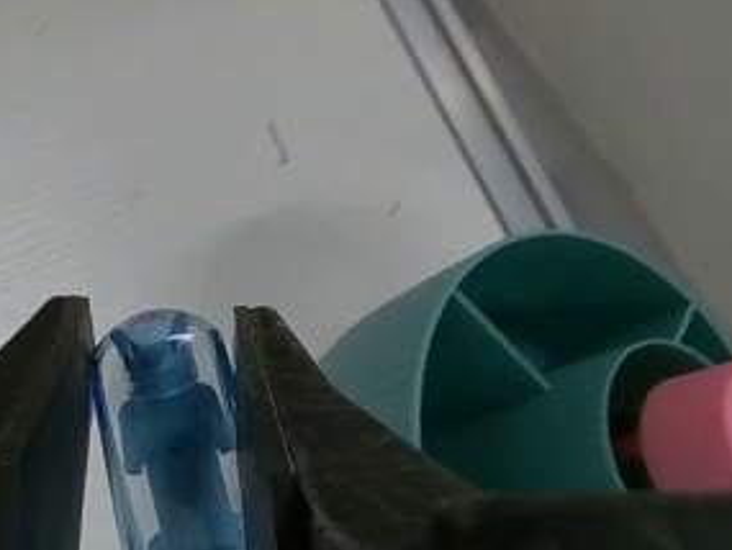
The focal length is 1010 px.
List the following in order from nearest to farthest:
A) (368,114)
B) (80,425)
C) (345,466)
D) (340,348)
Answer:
(345,466), (80,425), (340,348), (368,114)

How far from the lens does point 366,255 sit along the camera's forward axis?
16.20 inches

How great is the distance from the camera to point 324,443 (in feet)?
0.302

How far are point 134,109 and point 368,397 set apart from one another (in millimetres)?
149

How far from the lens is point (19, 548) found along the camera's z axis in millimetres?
88

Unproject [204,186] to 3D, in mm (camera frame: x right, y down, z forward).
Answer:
(-62, -34, 378)

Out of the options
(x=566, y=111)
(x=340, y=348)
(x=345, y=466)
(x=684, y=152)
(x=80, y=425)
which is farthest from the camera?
(x=566, y=111)

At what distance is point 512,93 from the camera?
52.1 cm

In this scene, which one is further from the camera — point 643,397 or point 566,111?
point 566,111

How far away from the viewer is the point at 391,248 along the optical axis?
0.421 meters

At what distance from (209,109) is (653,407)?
0.201m

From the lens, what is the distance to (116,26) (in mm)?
379

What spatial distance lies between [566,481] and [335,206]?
16.1 centimetres

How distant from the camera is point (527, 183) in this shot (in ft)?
1.660

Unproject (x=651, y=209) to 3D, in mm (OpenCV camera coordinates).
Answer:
(135, -32, 510)

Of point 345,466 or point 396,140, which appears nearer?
point 345,466

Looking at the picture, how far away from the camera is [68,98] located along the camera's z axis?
35.7cm

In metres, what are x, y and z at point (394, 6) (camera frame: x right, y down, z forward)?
(0.013, -0.131, 0.492)

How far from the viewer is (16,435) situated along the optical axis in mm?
91

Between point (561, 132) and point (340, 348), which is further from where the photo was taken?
point (561, 132)

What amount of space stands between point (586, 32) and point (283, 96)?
0.170 meters

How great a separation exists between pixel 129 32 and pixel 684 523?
0.375 meters

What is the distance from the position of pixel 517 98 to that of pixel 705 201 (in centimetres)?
10.1
